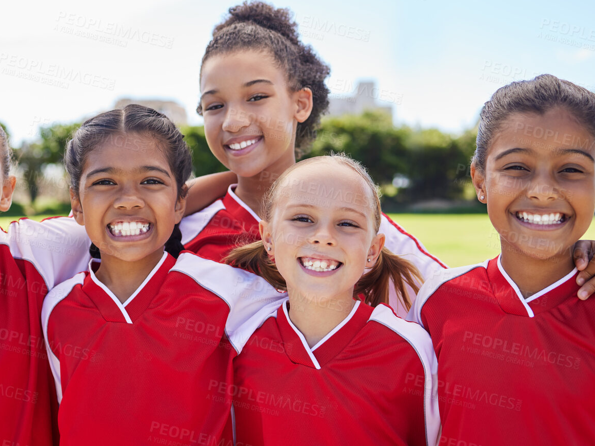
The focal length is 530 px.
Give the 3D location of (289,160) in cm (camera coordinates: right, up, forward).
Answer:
(-5, 36, 310)

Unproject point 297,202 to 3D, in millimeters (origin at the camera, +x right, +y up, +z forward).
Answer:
(-3, 77, 2035)

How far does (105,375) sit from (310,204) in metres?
1.01

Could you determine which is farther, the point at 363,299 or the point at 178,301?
the point at 363,299

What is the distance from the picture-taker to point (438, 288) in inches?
83.2

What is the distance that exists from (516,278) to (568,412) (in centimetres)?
49

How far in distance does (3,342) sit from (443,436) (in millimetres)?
1700

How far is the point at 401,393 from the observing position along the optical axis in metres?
1.89

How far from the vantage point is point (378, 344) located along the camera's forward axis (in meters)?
1.93

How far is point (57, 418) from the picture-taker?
2.03 m

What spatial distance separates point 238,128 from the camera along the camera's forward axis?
2729mm

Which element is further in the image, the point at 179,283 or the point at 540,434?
the point at 179,283

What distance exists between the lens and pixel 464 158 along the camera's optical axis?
3047cm

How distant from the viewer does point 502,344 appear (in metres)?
1.88

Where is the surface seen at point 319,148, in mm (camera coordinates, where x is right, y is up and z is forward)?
(1115, 3838, 27674)

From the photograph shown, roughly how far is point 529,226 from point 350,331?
74cm

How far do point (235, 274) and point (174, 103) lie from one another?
4777 centimetres

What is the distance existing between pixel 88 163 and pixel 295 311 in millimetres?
1059

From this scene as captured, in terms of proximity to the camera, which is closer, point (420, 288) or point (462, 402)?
point (462, 402)

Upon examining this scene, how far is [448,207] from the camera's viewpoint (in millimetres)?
30475

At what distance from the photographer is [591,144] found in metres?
1.97
